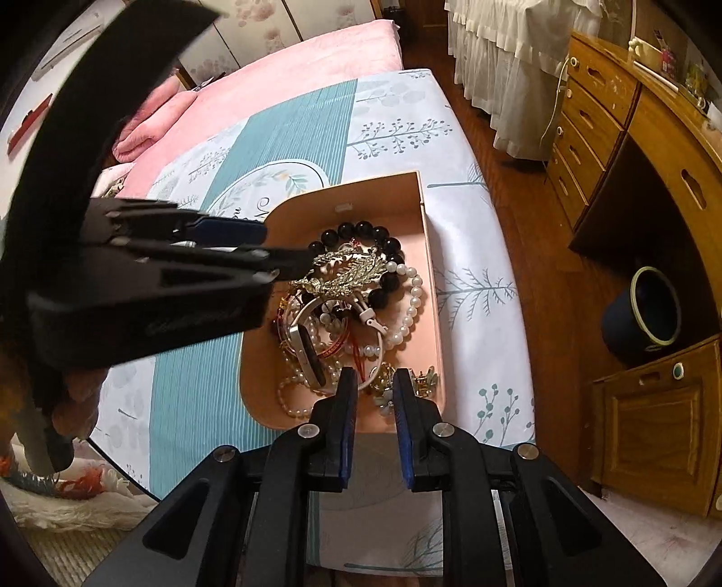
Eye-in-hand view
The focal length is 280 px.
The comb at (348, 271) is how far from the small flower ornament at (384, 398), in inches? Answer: 3.4 inches
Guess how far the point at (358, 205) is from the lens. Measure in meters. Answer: 0.219 meters
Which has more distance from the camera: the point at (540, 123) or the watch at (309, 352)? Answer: the point at (540, 123)
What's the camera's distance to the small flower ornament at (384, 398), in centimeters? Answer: 17.7 centimeters
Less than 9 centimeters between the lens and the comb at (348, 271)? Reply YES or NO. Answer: NO
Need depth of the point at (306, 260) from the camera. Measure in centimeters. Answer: 14.6 centimeters
